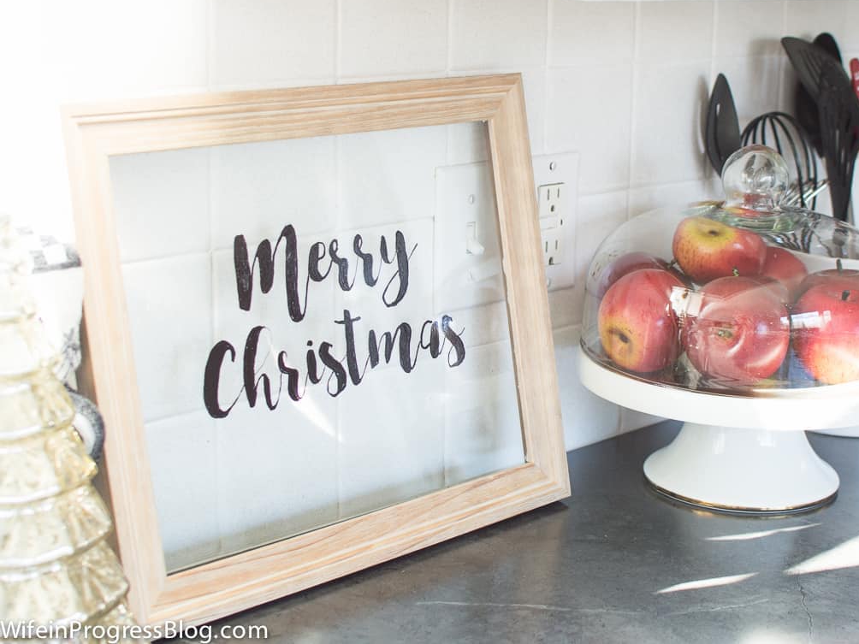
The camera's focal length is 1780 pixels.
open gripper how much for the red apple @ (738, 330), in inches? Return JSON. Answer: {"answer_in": 3.0}
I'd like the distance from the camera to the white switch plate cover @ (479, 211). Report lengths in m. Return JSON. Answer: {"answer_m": 1.395}
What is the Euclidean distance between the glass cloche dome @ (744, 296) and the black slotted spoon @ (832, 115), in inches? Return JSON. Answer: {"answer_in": 13.2}
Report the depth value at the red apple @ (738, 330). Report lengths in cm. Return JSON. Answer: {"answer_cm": 135.6}
